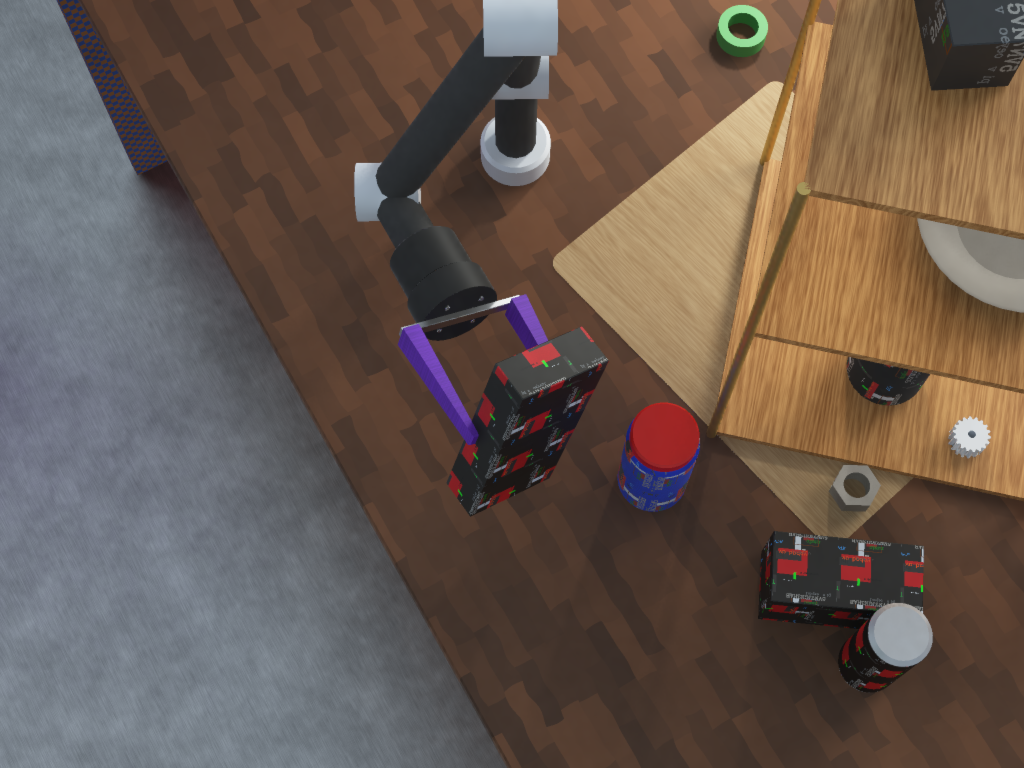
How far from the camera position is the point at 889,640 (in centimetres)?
129.8

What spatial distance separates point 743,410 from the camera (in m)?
1.501

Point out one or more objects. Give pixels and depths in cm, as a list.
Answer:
- jar (658, 456): 135.4 cm
- nut (862, 477): 147.3 cm

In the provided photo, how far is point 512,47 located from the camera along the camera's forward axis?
1237 mm

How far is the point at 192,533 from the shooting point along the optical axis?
213.4cm

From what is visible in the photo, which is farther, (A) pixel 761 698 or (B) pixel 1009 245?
(A) pixel 761 698

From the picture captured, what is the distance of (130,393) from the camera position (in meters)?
2.204

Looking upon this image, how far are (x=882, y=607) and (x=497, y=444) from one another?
34.6 cm

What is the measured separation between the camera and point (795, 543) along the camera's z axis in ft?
4.554

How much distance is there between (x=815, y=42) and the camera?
4.458ft

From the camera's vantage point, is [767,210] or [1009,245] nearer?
[1009,245]

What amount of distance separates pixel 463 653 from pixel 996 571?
0.494 metres

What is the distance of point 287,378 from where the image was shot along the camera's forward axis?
221.3 cm

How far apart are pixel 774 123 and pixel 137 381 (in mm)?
1064

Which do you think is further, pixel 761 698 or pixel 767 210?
pixel 767 210

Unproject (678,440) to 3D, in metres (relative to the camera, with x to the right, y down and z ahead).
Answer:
(0.143, 0.048, 1.359)

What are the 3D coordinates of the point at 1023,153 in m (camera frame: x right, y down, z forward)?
(0.337, -0.152, 1.046)

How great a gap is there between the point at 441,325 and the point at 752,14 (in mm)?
521
